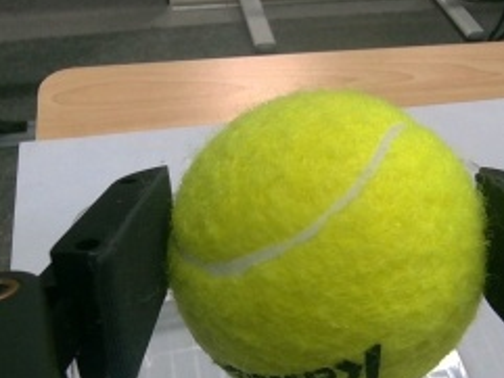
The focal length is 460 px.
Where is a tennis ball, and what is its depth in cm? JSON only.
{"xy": [325, 247], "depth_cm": 7.9}
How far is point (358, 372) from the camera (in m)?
0.086
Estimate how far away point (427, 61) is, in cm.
40.1
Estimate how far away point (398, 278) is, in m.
0.081
